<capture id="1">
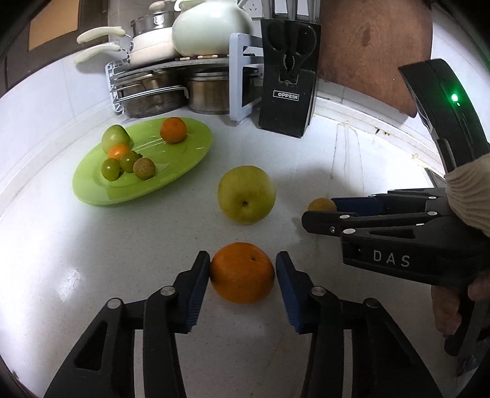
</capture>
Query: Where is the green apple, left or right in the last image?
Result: left
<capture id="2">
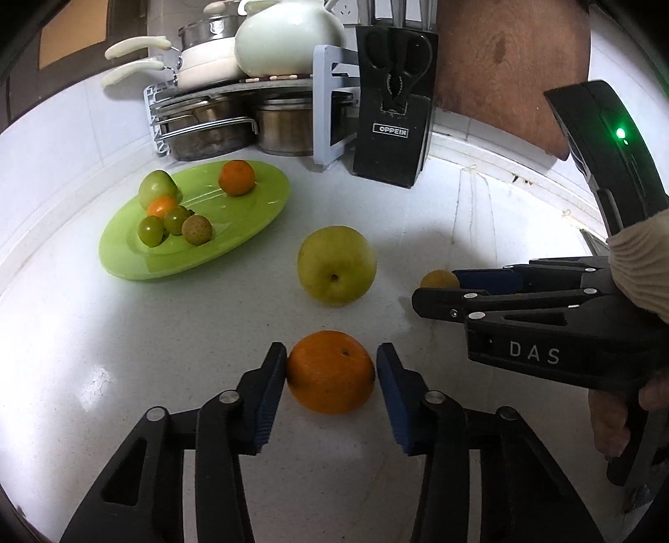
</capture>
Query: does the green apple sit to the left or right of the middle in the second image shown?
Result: left
